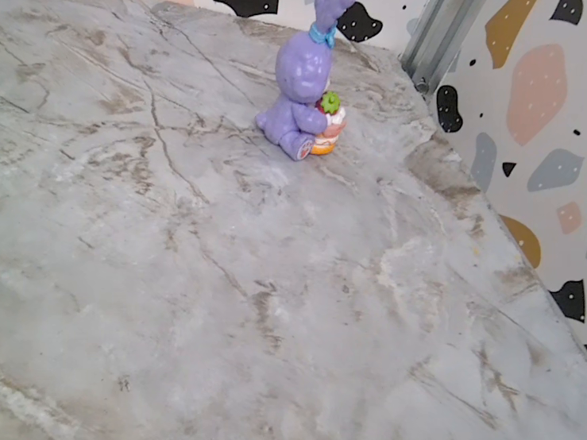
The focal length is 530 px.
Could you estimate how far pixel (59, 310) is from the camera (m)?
Looking through the camera, pixel (59, 310) is about 0.184 meters away.
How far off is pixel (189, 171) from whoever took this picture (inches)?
The distance from the camera to pixel (189, 171) is 10.7 inches.
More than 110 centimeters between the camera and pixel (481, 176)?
No.
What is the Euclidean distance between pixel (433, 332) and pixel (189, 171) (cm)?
In the real scene, pixel (433, 332) and pixel (189, 171) are separated by 13.7 centimeters, point to point.
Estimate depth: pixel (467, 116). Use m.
The z-distance from the camera to pixel (467, 116) is 0.485 meters.
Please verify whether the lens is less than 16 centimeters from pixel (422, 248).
No.
